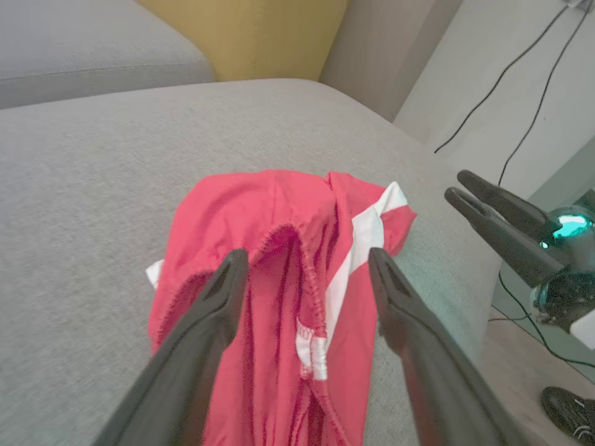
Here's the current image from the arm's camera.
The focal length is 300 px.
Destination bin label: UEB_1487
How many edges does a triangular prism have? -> Nine
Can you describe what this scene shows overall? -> A gripper's two dark fingers reach over a piece of red and white fabric on a grey upholstered surface. Another dark gripper with a glowing teal light comes in from the right. Behind are a yellow block-like cushion, a pale wall and some hanging black cables.
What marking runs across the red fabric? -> A white stripe
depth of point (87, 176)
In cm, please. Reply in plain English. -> Roughly 24.1 centimeters from the viewpoint.
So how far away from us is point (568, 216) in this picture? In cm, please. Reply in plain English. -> Point (568, 216) sits about 19.7 centimeters away.
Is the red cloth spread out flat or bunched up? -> Bunched up, with folds
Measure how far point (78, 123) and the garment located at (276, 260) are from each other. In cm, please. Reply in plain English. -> I get 25.0 centimeters.
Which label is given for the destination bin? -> UEB_1487
